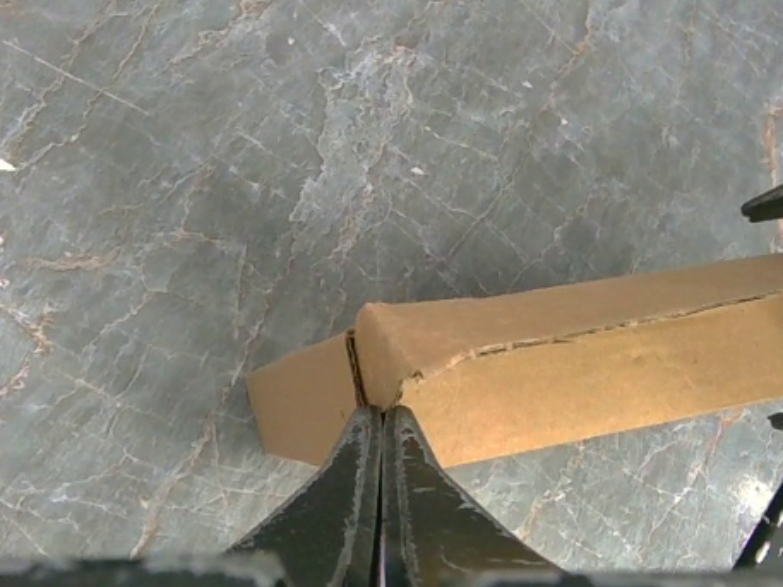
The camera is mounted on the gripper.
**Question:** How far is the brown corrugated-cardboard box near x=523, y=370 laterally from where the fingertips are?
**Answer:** I'd say 3.1 centimetres to the right.

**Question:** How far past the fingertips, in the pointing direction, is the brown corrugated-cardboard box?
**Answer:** It's 1.5 centimetres.

